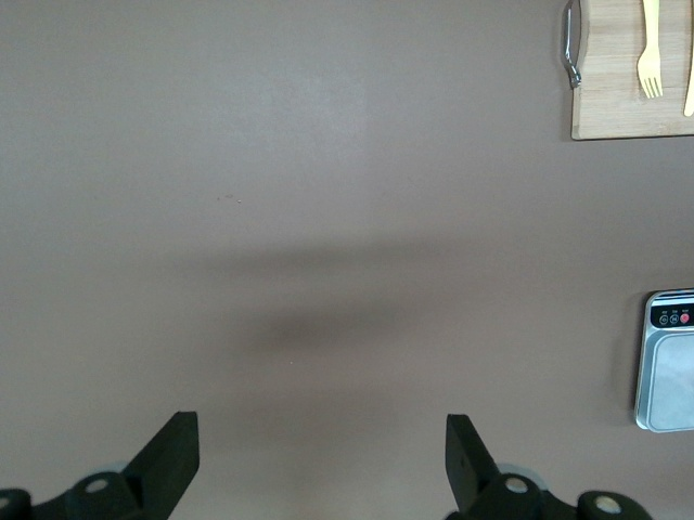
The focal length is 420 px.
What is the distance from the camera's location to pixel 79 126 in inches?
18.24

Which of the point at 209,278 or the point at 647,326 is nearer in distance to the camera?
the point at 209,278

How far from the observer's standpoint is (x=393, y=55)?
0.47 metres

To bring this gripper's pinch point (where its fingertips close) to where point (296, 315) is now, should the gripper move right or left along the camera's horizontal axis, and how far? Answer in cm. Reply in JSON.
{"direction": "left", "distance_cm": 5.8}

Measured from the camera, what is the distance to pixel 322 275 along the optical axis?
0.52 metres

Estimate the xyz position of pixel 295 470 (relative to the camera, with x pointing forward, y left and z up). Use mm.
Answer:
(582, 76, -287)

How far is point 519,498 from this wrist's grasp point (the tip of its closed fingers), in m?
0.08

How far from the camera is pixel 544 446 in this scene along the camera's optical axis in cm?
60.4

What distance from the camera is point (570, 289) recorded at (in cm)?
55.3

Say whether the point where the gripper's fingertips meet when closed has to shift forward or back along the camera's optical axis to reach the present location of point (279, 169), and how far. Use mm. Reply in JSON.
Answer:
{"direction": "forward", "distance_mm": 326}

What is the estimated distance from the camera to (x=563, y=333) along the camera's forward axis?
1.856 feet

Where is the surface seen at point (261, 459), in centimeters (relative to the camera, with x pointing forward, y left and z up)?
(57.4, 12.2, -26.8)

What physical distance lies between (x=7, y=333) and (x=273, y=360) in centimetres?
32.5

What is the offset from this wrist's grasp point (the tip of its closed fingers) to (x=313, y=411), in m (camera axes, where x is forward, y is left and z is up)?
(0.399, 0.039, -0.135)

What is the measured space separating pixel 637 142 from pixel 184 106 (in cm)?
54.3

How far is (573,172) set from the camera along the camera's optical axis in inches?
20.39

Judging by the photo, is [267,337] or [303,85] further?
[267,337]

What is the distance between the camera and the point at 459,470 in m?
0.13

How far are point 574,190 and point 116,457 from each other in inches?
27.18

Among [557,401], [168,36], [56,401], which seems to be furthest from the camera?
[557,401]

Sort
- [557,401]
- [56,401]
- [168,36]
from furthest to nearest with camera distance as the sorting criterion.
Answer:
[557,401], [56,401], [168,36]

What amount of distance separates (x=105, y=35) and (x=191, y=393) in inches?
16.91

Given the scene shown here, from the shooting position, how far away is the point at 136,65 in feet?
1.49

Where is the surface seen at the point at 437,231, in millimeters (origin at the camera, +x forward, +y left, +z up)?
(521, -108, 41)

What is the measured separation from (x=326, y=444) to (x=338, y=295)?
0.22 metres

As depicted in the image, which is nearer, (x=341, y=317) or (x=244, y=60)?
(x=244, y=60)

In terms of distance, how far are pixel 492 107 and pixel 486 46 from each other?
68 mm
